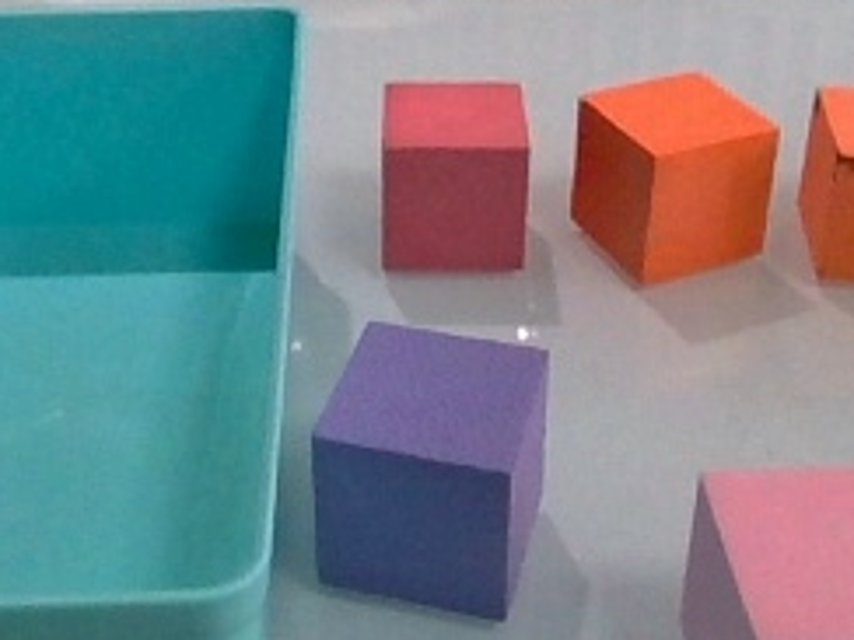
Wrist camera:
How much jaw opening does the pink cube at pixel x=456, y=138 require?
~5.7 centimeters

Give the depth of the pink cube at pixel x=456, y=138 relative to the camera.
~55.3 centimeters

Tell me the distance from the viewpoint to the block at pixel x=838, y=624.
~33.3 centimeters

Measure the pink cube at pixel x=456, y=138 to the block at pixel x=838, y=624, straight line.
~26.5 centimeters

